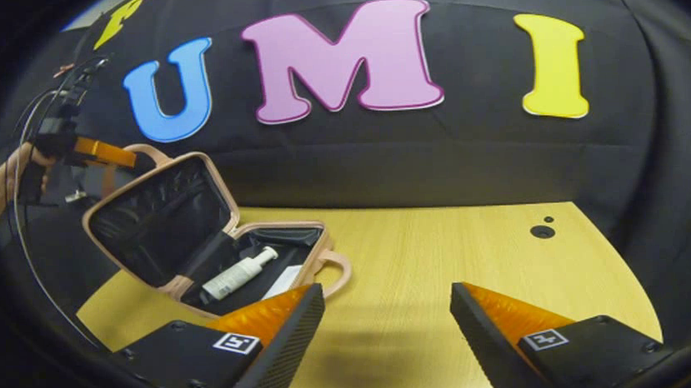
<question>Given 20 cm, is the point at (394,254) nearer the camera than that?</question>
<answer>No</answer>
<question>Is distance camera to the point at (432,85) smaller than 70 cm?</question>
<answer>Yes</answer>
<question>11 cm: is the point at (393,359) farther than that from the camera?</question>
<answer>Yes</answer>
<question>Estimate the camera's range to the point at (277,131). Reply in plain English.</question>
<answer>Looks like 55.1 cm.</answer>
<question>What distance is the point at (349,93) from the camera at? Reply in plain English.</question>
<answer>Looks like 47.1 cm.</answer>
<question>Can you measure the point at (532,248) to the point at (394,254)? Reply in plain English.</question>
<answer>Looks like 28.0 cm.</answer>
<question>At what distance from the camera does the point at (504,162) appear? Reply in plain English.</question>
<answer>Roughly 48.4 cm.</answer>
